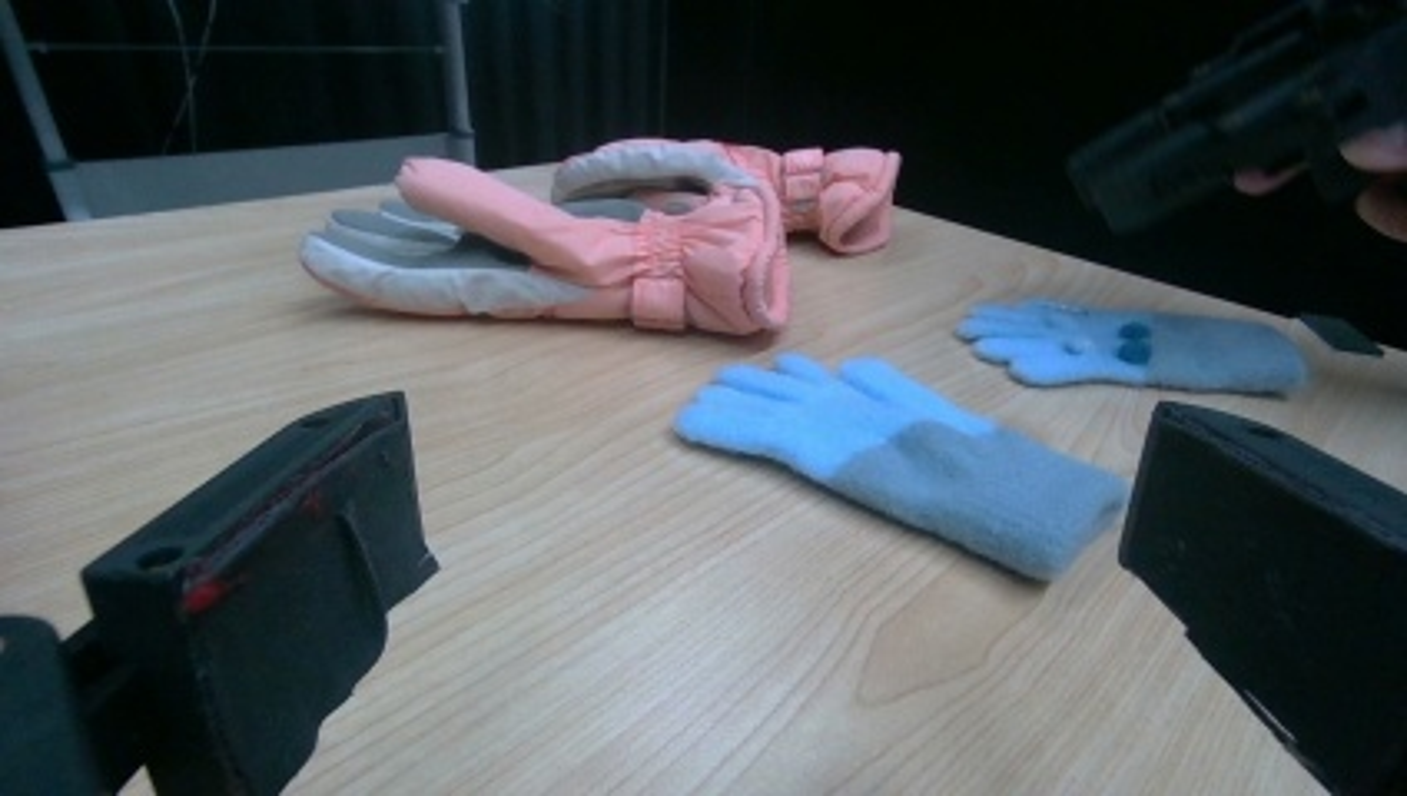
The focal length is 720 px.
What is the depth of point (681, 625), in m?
0.172
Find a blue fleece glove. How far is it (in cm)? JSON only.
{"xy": [1063, 343], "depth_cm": 31.8}
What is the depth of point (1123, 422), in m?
0.270
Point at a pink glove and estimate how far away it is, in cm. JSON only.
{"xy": [675, 266], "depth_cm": 29.5}
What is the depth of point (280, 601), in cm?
6.7
